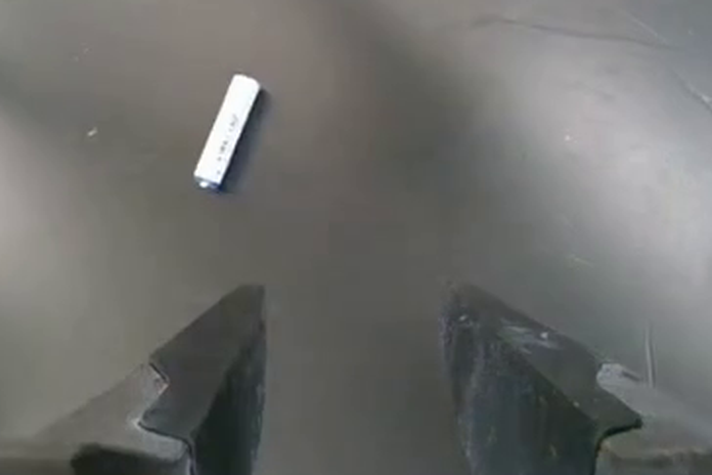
Input: Estimate the distance from the fingertips to the silvery-white battery.
Output: 0.149 m
